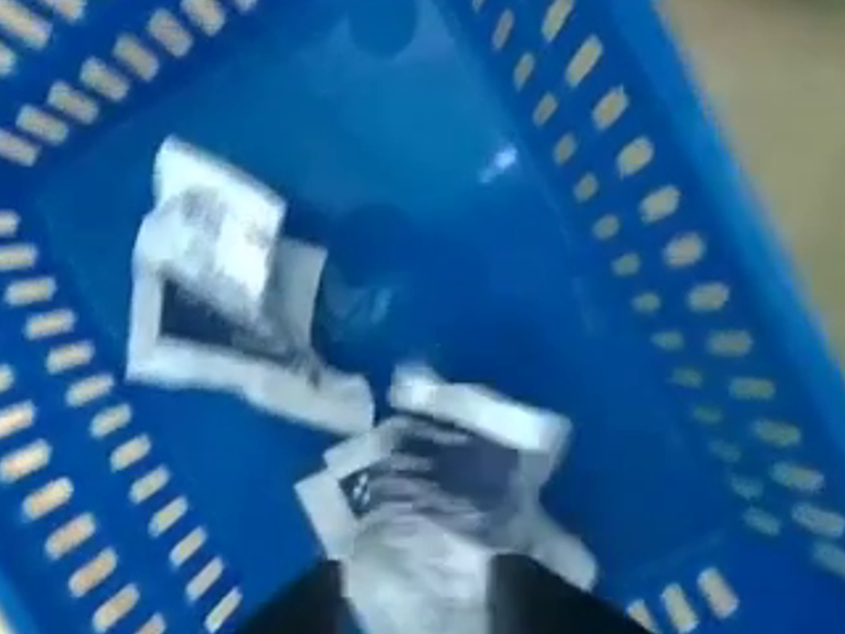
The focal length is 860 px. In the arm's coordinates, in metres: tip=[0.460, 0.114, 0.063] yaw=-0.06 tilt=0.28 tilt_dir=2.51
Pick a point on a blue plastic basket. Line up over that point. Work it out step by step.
Blue plastic basket: pixel (452, 99)
Where the gripper would land: (447, 503)
Gap right in the image ≈ -0.002 m
Gap up in the image ≈ 0.068 m
Image right, in the arm's axes = (cos(yaw), sin(yaw)) = (cos(-0.06), sin(-0.06)) = (0.998, -0.060)
Image up, in the arm's axes = (-sin(yaw), cos(yaw)) = (0.060, 0.998)
Move = gap right · image right + gap up · image up = -0.002 · (0.998, -0.060) + 0.068 · (0.060, 0.998) = (0.002, 0.068) m
Target = tip + move = (0.460, 0.114) + (0.002, 0.068) = (0.462, 0.182) m
Distance to move = √(0.002² + 0.068²) = 0.068 m
Lined up to begin with (within 0.02 m)? 0.068 ≥ 0.02, so no
